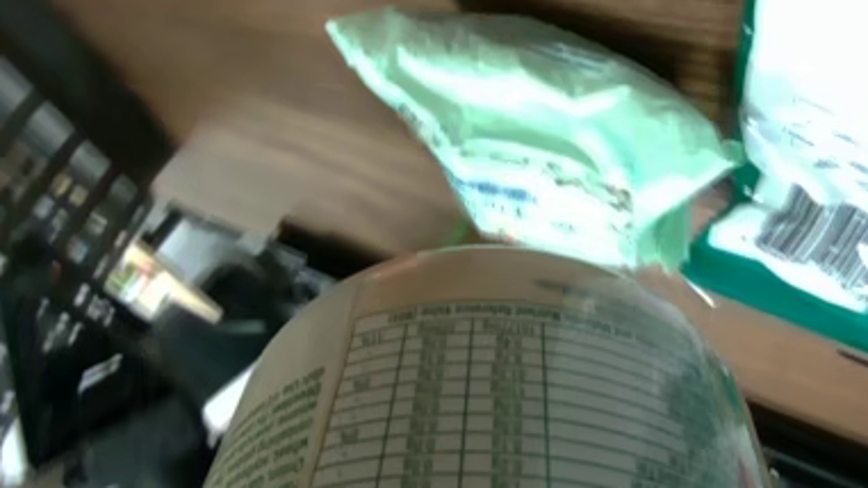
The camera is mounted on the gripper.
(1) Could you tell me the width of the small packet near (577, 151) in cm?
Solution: 6.1 cm.
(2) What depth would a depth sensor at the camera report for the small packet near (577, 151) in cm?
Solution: 18.9 cm.
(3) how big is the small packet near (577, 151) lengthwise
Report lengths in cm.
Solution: 11.6 cm.
